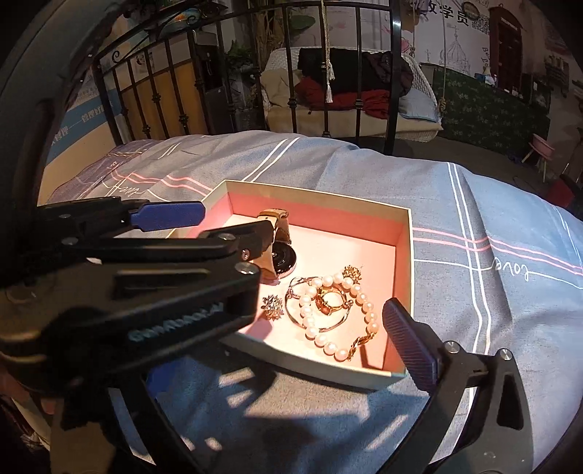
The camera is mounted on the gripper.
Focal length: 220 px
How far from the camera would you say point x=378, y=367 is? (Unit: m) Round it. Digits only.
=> 0.13
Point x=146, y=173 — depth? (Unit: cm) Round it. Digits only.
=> 38
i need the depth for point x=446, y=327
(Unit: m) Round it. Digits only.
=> 0.14
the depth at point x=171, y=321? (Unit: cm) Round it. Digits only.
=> 4
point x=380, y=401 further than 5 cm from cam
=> Yes
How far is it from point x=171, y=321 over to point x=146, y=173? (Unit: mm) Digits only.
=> 450
